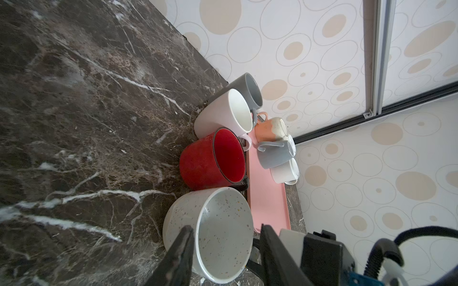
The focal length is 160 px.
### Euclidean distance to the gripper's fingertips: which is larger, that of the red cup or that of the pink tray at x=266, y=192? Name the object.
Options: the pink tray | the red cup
the pink tray

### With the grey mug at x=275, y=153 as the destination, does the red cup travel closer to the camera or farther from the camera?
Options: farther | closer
farther

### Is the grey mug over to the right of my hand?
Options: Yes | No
Yes

